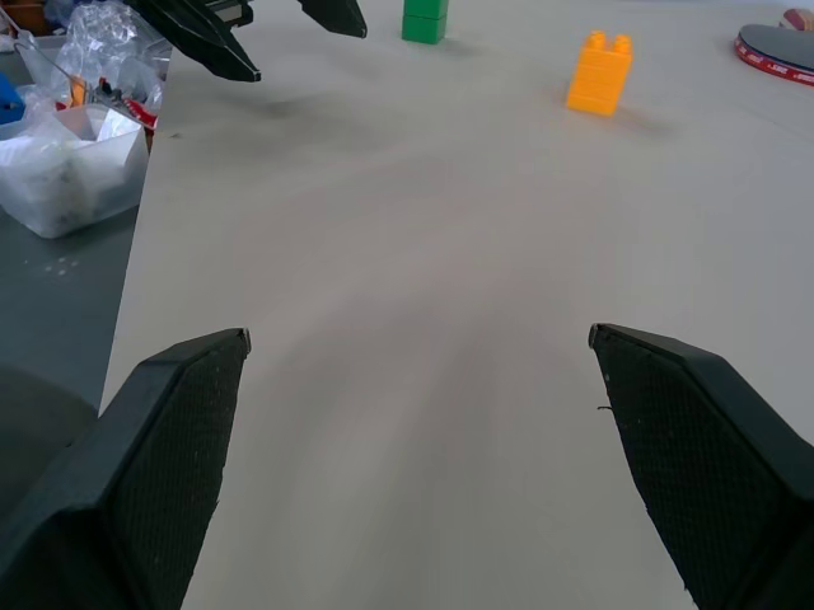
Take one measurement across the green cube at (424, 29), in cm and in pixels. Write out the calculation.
True size ≈ 3.5 cm
Opposite edges: (402, 29), (444, 30)
Apparent size = √((444 − 402)² + (30 − 29)²) = 42 px
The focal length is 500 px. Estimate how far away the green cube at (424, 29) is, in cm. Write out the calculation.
Depth = focal length × true size / apparent size = 500 × 3.5 / 42 = 41.7 cm
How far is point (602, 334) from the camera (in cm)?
10.3
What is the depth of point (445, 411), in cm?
14.3
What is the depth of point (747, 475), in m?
0.060
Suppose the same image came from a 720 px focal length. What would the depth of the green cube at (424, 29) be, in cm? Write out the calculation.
Depth = focal length × true size / apparent size = 720 × 3.5 / 42 = 60.0 cm
